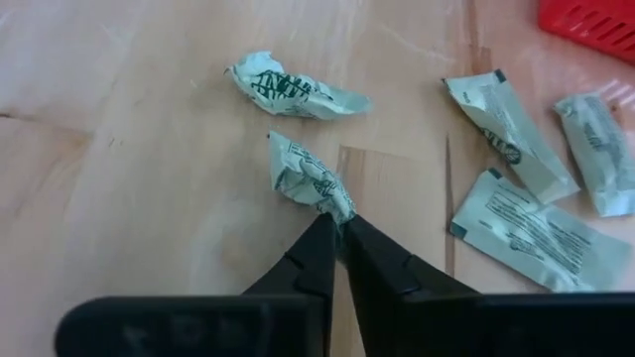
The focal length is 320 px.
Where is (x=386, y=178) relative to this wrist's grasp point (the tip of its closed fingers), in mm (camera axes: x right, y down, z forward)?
(16, -18, 14)

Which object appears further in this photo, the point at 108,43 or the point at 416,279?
the point at 108,43

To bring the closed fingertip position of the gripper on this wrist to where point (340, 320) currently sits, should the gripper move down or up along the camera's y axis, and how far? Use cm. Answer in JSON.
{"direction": "down", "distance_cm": 2.8}

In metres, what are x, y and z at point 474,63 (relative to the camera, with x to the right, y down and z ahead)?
(0.073, -0.052, 0.148)

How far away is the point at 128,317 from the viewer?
0.116 feet

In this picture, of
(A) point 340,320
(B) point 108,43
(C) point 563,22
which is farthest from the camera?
(C) point 563,22

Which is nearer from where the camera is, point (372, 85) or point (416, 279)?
point (416, 279)

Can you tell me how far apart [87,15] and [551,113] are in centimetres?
20.1

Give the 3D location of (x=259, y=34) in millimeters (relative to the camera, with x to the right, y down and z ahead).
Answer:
(-24, -61, 137)

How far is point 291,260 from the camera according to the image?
0.238 feet

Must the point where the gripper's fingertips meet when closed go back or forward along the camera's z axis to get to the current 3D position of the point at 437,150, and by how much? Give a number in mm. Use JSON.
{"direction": "forward", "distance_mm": 21}

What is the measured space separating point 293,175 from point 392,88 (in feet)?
0.202

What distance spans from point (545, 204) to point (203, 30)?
0.153 m

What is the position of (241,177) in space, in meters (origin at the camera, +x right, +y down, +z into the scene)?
(-0.026, 0.000, 0.116)

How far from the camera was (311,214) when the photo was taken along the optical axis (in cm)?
11.4

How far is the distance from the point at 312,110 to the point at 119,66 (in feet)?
0.250

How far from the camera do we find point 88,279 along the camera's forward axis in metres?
0.098

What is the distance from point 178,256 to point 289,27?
0.338 ft

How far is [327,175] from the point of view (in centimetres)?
10.6

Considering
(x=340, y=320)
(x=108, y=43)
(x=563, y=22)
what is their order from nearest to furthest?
(x=340, y=320) < (x=108, y=43) < (x=563, y=22)

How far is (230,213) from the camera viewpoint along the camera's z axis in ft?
0.364

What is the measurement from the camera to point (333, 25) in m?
0.144

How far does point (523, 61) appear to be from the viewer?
0.152m

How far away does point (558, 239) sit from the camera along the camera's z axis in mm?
119

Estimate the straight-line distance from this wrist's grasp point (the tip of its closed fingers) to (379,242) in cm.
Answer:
2.7

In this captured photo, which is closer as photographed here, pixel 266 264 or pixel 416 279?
pixel 416 279

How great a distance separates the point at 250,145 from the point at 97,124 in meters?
0.055
